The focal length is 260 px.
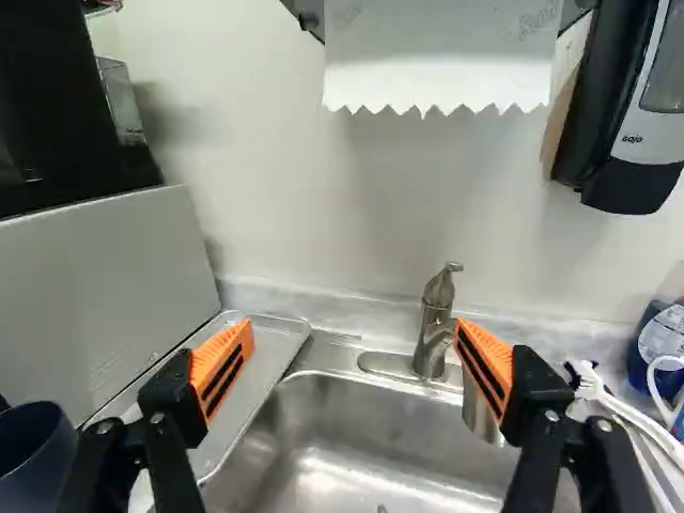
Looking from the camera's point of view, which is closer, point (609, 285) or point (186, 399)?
point (186, 399)

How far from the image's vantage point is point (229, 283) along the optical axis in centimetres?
61.7

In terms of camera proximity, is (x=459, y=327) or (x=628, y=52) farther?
(x=628, y=52)

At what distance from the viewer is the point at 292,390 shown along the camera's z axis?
1.527ft

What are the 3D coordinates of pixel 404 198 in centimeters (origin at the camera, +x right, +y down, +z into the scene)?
(9.5, -12.7, 45.5)

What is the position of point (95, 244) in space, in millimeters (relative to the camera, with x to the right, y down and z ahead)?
(-358, -35, 351)

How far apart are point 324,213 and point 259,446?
41.2 cm

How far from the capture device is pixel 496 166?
399 millimetres

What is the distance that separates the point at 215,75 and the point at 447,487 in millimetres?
853

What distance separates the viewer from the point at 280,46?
40.4 centimetres

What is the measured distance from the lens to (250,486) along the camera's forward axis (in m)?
0.382

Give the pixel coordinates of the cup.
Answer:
(34, 454)

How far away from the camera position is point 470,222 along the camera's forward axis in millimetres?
444

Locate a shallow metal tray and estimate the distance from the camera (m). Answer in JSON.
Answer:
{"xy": [273, 346], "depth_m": 0.532}

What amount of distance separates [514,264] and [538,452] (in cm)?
43.4

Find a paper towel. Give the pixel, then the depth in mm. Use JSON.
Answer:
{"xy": [438, 55], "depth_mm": 219}

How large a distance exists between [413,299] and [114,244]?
0.513 metres

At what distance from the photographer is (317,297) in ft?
1.855

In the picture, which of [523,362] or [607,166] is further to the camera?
[607,166]

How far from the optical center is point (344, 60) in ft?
0.769
